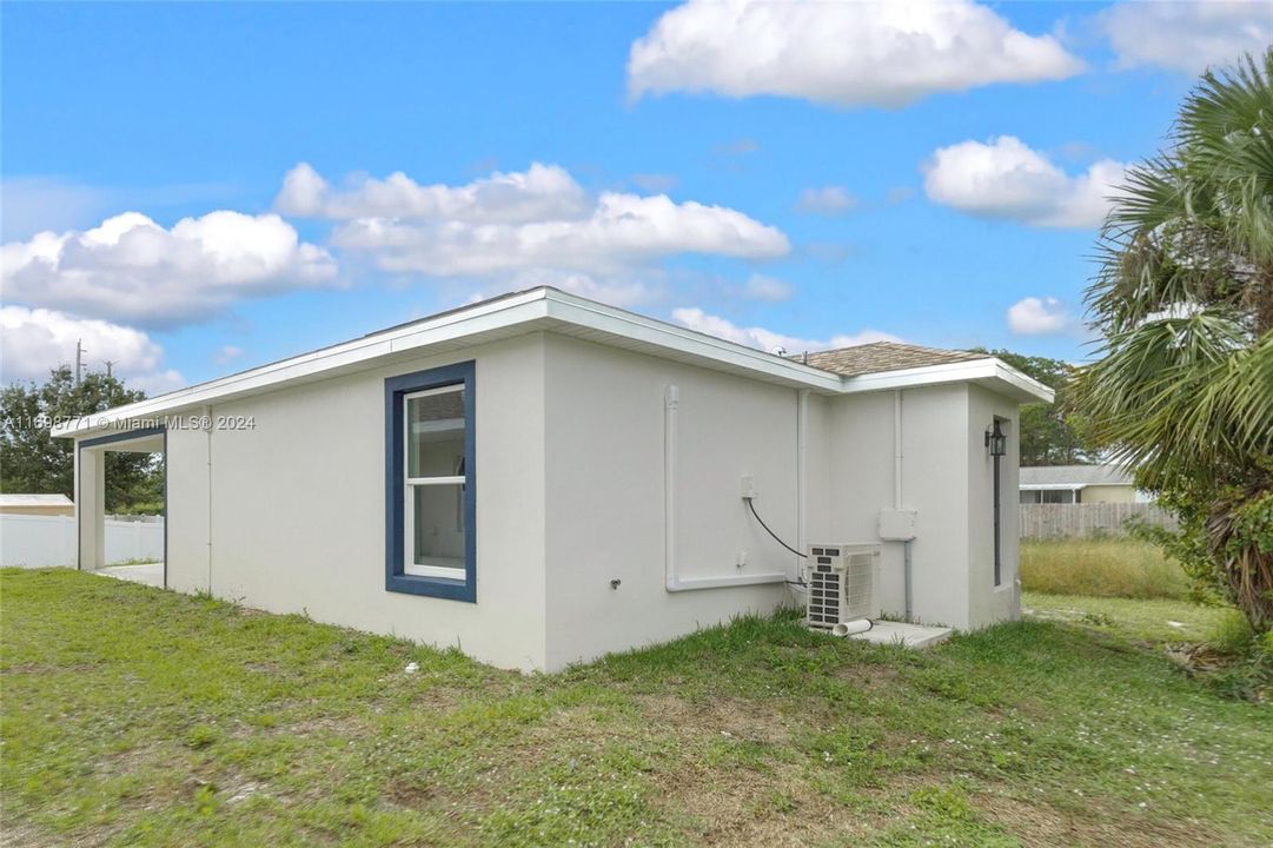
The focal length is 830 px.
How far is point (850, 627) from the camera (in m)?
7.402
